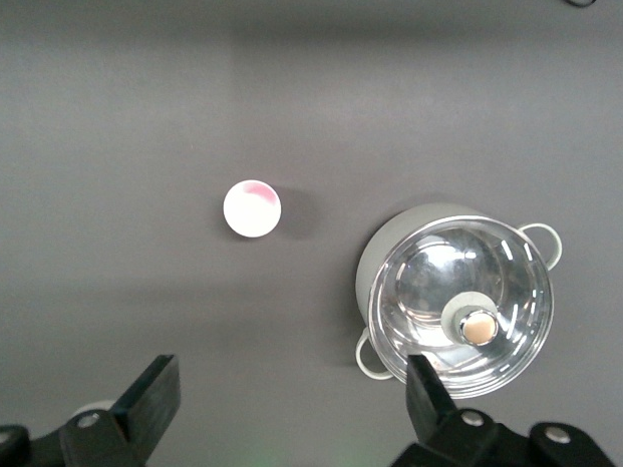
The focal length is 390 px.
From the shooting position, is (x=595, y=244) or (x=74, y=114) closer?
(x=74, y=114)

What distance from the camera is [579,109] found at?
22.74 inches

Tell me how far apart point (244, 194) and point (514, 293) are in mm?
415

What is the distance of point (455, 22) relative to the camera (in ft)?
1.822

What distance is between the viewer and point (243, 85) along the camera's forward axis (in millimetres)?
565

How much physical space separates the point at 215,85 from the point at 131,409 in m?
0.530

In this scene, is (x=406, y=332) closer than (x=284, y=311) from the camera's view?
Yes

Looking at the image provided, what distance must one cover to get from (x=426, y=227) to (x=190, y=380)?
453mm

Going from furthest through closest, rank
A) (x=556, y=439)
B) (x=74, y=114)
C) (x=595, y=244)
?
(x=595, y=244) → (x=74, y=114) → (x=556, y=439)

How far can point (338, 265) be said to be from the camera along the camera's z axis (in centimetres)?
61.3

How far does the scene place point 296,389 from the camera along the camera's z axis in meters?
0.646

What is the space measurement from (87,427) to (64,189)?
58.7cm

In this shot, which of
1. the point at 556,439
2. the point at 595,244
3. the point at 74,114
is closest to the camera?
the point at 556,439

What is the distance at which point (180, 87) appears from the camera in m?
0.564

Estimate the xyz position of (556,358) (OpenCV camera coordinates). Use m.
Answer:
(0.409, 0.209, 0.645)

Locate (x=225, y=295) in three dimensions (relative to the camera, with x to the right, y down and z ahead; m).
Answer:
(-0.137, 0.098, 0.617)

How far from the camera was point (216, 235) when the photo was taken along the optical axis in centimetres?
60.2

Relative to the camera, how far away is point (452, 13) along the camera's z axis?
21.78 inches

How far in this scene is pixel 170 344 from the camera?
0.628m

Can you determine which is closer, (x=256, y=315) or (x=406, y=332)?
(x=406, y=332)

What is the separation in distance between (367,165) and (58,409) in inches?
25.48

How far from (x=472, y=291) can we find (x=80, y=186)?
612 mm

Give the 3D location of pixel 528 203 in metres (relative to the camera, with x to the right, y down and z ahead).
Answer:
(0.337, -0.046, 0.601)
